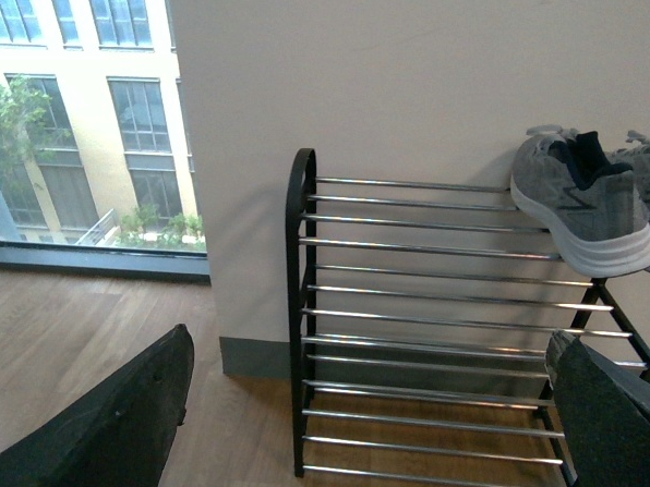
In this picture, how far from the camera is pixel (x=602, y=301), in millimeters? Looks like 614 millimeters.
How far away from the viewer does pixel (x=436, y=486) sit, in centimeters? Approximately 71.4 centimeters.
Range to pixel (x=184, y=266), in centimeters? 121.4 centimeters from the camera.
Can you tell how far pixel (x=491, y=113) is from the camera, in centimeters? Depth: 53.8 centimeters.
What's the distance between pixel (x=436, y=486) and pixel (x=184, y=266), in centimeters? That's roughly 83.6 centimeters.
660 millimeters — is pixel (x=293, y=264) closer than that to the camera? Yes.
